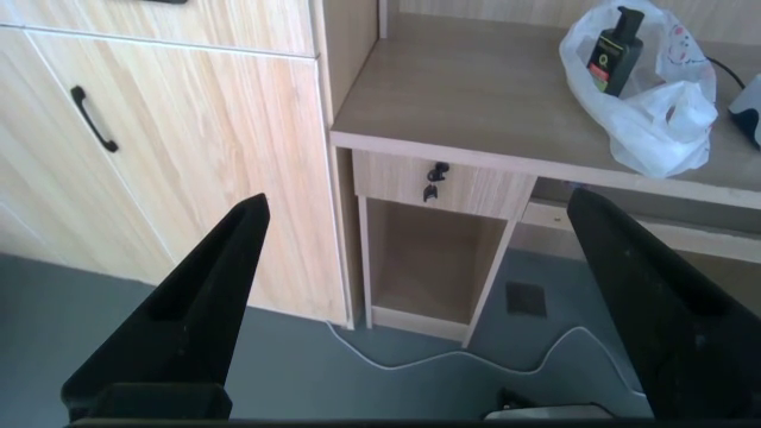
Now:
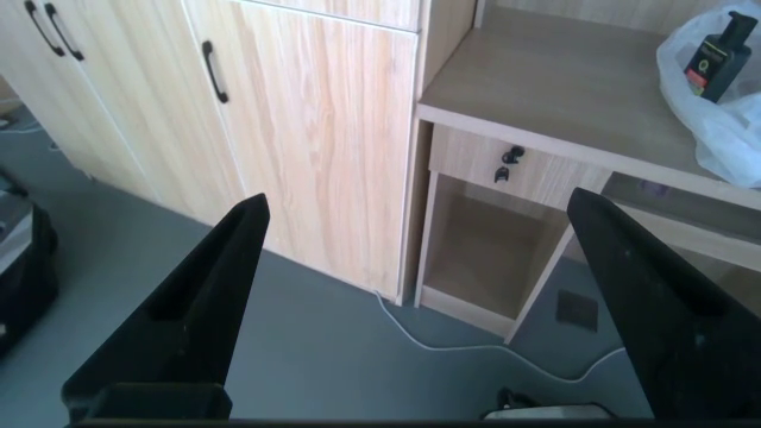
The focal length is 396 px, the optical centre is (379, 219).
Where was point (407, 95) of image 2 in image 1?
[317, 123]
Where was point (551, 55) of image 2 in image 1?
[460, 60]
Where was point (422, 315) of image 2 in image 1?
[377, 335]
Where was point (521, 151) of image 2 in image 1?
[446, 167]
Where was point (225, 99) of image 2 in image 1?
[113, 147]
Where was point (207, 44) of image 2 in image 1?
[77, 90]
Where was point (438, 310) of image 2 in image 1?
[392, 327]
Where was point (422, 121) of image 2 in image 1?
[339, 148]
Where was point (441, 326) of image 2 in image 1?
[398, 342]
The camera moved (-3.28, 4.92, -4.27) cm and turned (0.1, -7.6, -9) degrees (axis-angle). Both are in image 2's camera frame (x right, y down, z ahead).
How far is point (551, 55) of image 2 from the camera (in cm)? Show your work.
In image 1: (460, 60)
Lens distortion: small
With the camera's turn undone = (460, 60) rotated by (-0.1, 7.6, 9) degrees = (542, 74)
Disparity in y = 74 - 55 = 19 px
Pixels from centre = 74 - 219 = -145 px
Depth = (focal length * move down - pixels from centre * move ahead) / disparity = (396 * 4.92 - (-145) * (-4.27)) / 19 = (1948.32 - 619.15) / 19 = 1329.17 / 19 = 70.0 cm
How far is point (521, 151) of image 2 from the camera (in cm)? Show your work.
In image 1: (446, 167)
Lens distortion: small
With the camera's turn undone = (446, 167) rotated by (-0.1, 7.6, 9) degrees = (509, 182)
Disparity in y = 182 - 151 = 31 px
Pixels from centre = 182 - 219 = -37 px
Depth = (focal length * move down - pixels from centre * move ahead) / disparity = (396 * 4.92 - (-37) * (-4.27)) / 31 = (1948.32 - 157.99) / 31 = 1790.33 / 31 = 57.8 cm
